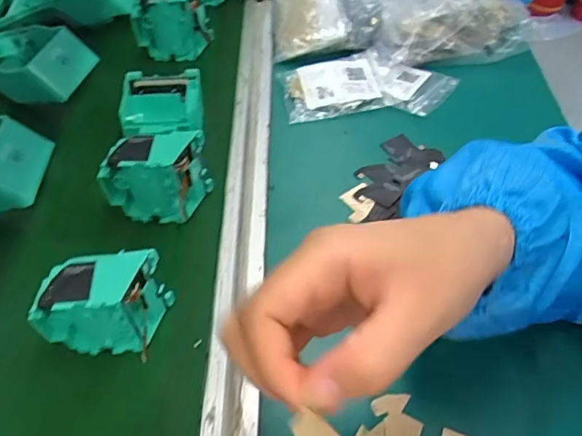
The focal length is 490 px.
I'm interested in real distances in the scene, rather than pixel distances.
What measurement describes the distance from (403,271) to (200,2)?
45.7 cm

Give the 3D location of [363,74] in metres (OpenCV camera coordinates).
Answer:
(0.078, -0.154, 0.528)

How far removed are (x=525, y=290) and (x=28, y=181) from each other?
38.9cm

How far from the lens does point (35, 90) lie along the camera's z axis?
493 millimetres

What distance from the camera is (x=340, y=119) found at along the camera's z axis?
0.499 metres

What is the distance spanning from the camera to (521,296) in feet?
0.815

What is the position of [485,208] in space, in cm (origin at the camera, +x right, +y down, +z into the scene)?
(9.5, -0.5, 24.0)

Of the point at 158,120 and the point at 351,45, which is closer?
the point at 158,120

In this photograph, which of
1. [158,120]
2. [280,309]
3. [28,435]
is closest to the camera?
[280,309]

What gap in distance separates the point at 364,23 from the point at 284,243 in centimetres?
28.8

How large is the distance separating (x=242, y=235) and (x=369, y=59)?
25.9cm

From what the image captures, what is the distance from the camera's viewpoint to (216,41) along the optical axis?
0.577m

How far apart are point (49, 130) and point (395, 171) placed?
35.7 cm

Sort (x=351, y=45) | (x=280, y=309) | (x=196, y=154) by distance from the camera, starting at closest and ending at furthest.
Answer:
1. (x=280, y=309)
2. (x=196, y=154)
3. (x=351, y=45)

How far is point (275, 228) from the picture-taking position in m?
0.424

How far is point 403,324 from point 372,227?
0.142 ft

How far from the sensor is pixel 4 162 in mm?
409

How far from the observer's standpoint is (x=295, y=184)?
451 millimetres

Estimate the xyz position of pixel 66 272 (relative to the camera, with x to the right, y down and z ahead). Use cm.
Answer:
(-14.4, 3.5, 31.5)

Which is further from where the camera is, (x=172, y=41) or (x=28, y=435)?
(x=172, y=41)

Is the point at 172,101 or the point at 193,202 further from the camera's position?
the point at 172,101

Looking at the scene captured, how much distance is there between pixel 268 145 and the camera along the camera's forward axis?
1.584ft

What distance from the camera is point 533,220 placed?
23.8cm
